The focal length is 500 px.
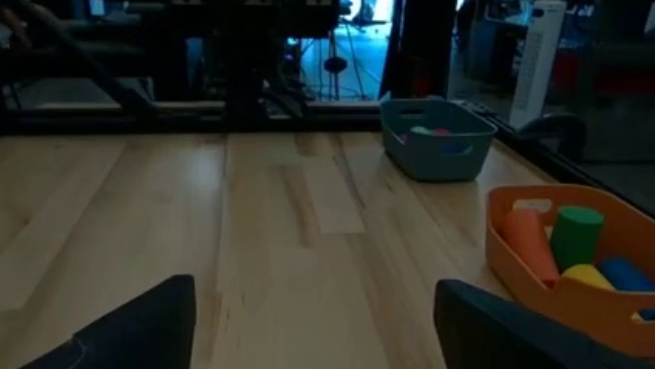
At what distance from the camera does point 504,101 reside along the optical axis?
13.552ft

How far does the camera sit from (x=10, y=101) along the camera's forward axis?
0.71 m

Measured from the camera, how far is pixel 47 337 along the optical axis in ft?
1.01

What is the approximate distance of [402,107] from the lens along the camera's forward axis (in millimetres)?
701

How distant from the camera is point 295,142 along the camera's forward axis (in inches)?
27.68

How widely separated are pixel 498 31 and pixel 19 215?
452.9cm

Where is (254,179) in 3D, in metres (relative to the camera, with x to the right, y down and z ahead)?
(-0.085, -0.005, 0.573)

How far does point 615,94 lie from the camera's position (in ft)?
10.44

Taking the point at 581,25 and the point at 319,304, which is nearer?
the point at 319,304

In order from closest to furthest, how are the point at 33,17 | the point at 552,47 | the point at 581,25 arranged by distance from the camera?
the point at 33,17 < the point at 552,47 < the point at 581,25

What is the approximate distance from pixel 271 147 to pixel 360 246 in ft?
0.90

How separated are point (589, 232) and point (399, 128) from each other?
35.6cm

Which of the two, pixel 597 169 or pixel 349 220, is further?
pixel 597 169

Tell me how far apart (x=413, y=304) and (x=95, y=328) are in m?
0.32

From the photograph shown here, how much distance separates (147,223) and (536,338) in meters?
0.44

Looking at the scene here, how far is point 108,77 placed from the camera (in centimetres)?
67.8

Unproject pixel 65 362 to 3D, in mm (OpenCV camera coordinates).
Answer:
(-35, 24, 63)

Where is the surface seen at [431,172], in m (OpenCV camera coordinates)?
(0.114, -0.013, 0.583)

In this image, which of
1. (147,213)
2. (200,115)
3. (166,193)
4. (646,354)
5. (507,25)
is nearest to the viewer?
(646,354)

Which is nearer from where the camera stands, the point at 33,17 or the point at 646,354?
the point at 646,354

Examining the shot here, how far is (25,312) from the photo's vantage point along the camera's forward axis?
1.084 feet

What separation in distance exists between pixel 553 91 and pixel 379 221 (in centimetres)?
314.0

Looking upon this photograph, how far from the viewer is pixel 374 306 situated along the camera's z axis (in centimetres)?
36.9
